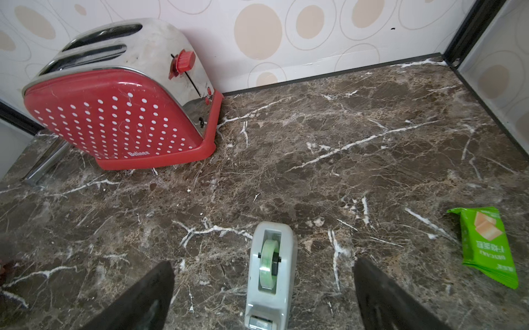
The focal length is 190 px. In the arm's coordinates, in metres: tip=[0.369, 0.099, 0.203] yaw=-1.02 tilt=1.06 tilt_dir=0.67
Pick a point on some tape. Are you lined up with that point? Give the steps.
Tape: pixel (272, 274)
Where the gripper would land if lowered vertically: (291, 283)
Gap right in the picture ≈ -0.021 m
Gap up in the picture ≈ 0.008 m
Picture right, in the arm's axes = (cos(yaw), sin(yaw)) = (cos(-1.02), sin(-1.02)) = (0.523, -0.852)
Picture up, in the arm's axes = (-sin(yaw), cos(yaw)) = (0.852, 0.523)
Move = gap right × picture right + gap up × picture up = -0.021 × (0.523, -0.852) + 0.008 × (0.852, 0.523) = (-0.004, 0.022) m
Goal = tip + move = (0.369, 0.099) + (-0.004, 0.022) = (0.365, 0.121) m
Distance to move = √((-0.004)² + 0.022²) = 0.022 m
Lined up (within 0.02 m)? 0.022 ≥ 0.02, so no
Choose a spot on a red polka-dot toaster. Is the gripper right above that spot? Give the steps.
Red polka-dot toaster: pixel (114, 120)
Where the gripper would land if lowered vertically: (291, 283)
Gap right in the picture ≈ -0.249 m
Gap up in the picture ≈ 0.200 m
Picture right, in the arm's axes = (cos(yaw), sin(yaw)) = (cos(-1.02), sin(-1.02)) = (0.523, -0.852)
Picture up, in the arm's axes = (-sin(yaw), cos(yaw)) = (0.852, 0.523)
Move = gap right × picture right + gap up × picture up = -0.249 × (0.523, -0.852) + 0.200 × (0.852, 0.523) = (0.040, 0.317) m
Goal = tip + move = (0.369, 0.099) + (0.040, 0.317) = (0.409, 0.416) m
Distance to move = √(0.040² + 0.317²) = 0.320 m
Lined up (within 0.02 m)? 0.320 ≥ 0.02, so no
